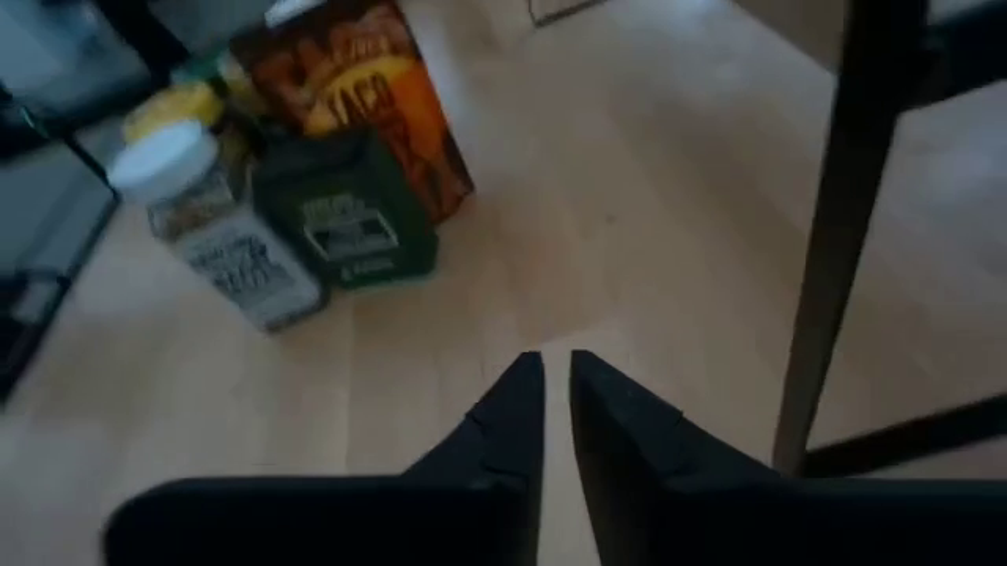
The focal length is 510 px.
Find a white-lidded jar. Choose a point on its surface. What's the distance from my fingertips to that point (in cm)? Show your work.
Where the fingertips would meet: pixel (556, 372), depth ≈ 10.9 cm
White-lidded jar: pixel (169, 173), depth ≈ 21.1 cm
Forward = object depth - fingertip depth = 21.1 - 10.9 = 10.2 cm
Right of the fingertips ≈ -15.2 cm
Down from the fingertips ≈ -6.5 cm
Total distance = √(forward² + right² + down²) = √(10.2² + (-15.2)² + (-6.5)²) = 19.4 cm
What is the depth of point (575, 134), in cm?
32.1
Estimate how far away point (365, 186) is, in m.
0.23
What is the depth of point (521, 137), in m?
0.34
